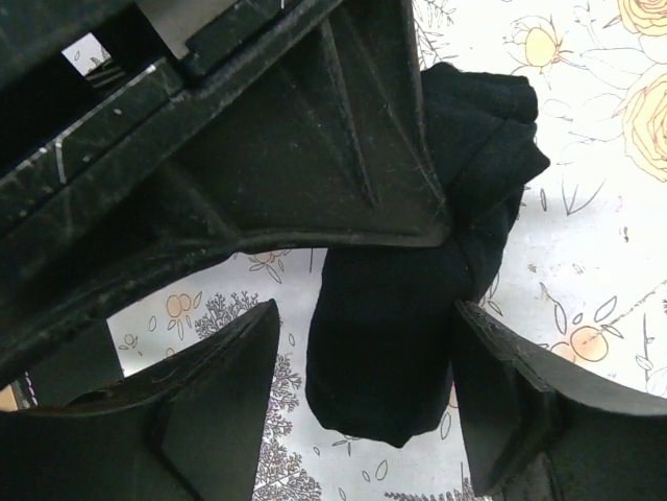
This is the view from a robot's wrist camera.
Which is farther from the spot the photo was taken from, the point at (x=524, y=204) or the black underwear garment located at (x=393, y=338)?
point at (x=524, y=204)
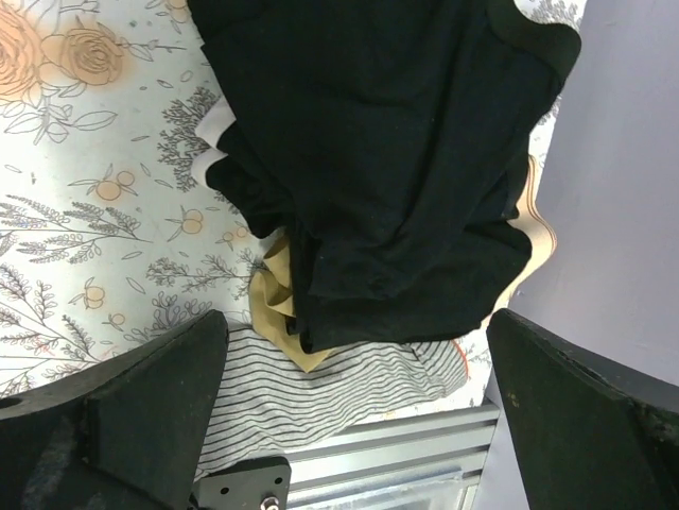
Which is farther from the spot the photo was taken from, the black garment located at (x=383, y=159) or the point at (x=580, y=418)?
black garment located at (x=383, y=159)
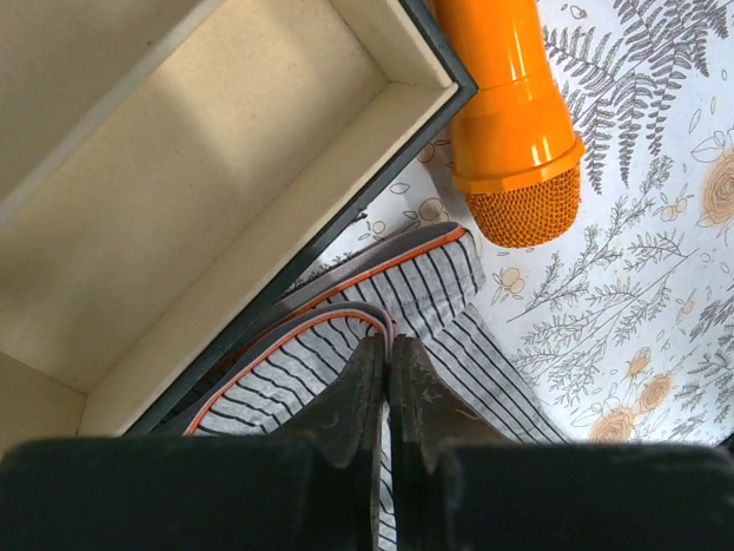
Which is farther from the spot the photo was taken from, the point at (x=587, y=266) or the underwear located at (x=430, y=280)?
point at (x=587, y=266)
